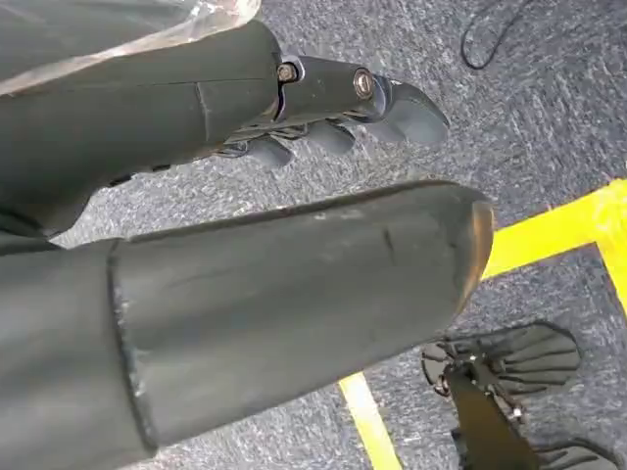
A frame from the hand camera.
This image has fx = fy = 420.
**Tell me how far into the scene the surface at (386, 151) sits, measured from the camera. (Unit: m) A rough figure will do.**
Approximately 0.67m.

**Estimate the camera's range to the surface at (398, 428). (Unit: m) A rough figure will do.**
Approximately 0.75m.

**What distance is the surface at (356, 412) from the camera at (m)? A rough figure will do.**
Approximately 0.79m.

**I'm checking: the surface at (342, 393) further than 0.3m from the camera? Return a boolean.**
True

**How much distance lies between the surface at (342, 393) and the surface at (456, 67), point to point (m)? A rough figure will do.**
Approximately 0.60m.

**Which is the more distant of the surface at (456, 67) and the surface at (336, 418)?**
The surface at (336, 418).

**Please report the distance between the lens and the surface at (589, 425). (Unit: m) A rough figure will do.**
Approximately 0.57m.

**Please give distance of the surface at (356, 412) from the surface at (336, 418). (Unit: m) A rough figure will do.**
Approximately 0.05m.

